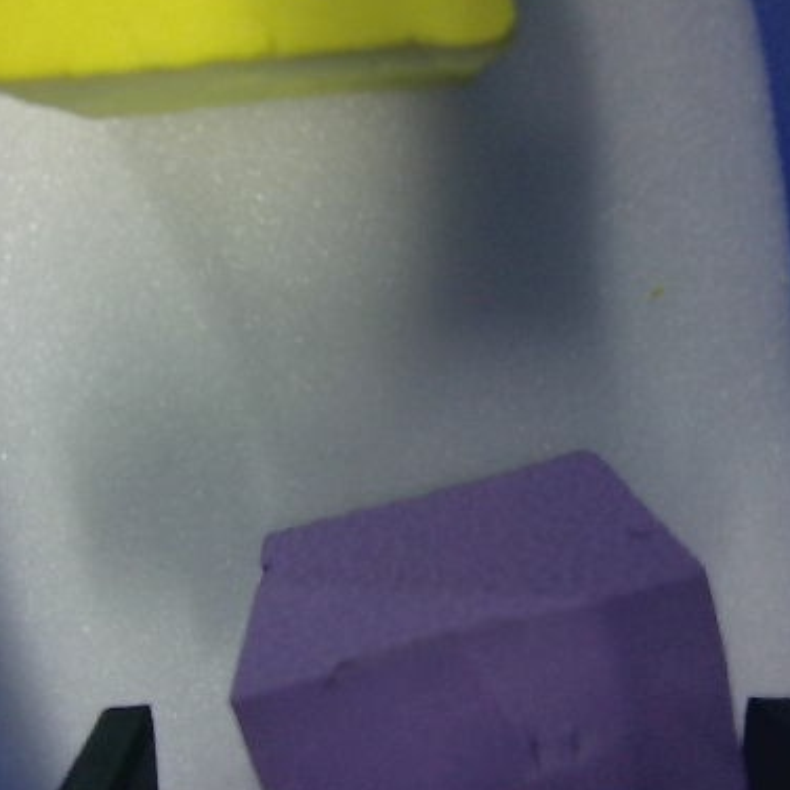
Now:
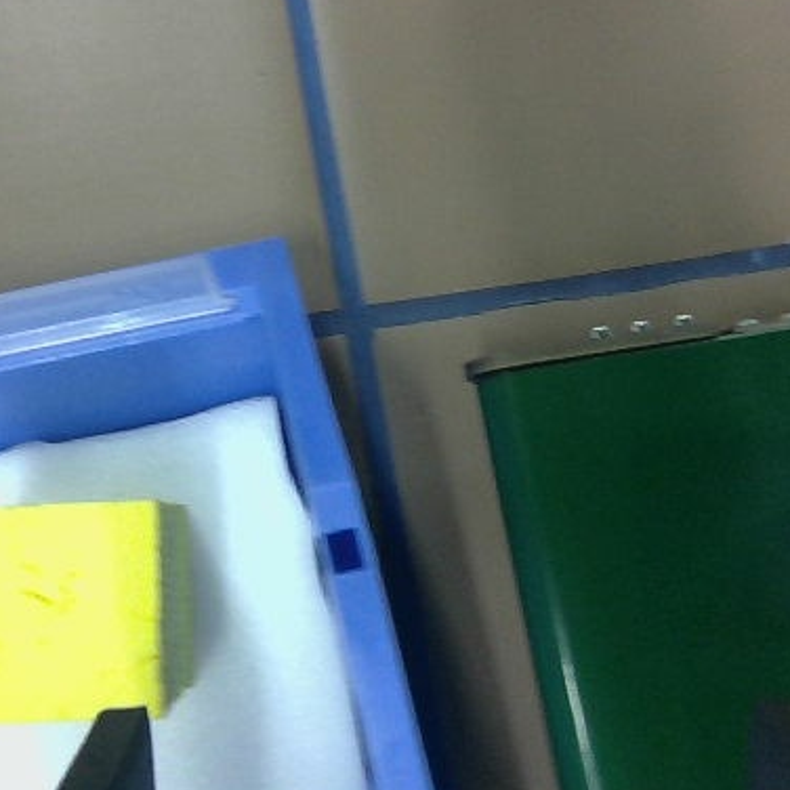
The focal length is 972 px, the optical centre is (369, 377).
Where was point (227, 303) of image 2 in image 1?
out of view
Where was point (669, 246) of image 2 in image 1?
out of view
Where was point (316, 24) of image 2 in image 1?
out of view
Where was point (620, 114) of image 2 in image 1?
out of view
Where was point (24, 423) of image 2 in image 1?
out of view
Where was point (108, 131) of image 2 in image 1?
out of view
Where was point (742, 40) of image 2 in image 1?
out of view
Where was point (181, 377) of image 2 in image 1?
out of view
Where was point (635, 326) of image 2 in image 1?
out of view
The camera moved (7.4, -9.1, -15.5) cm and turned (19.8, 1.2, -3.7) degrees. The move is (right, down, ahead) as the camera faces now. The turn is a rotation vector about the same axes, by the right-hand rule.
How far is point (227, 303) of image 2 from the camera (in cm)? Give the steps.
In image 1: out of view, so can't triangulate
Depth ≈ 31.2 cm
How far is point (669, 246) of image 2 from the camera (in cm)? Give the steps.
In image 1: out of view, so can't triangulate
Depth ≈ 39.2 cm
